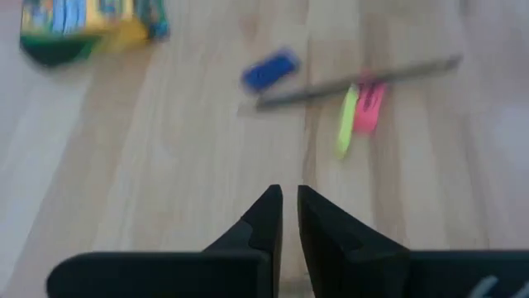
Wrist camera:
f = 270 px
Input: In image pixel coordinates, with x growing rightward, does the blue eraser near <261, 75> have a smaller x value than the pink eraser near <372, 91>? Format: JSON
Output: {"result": "yes"}
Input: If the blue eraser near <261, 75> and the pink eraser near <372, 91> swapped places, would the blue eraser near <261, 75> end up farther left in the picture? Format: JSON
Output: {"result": "no"}
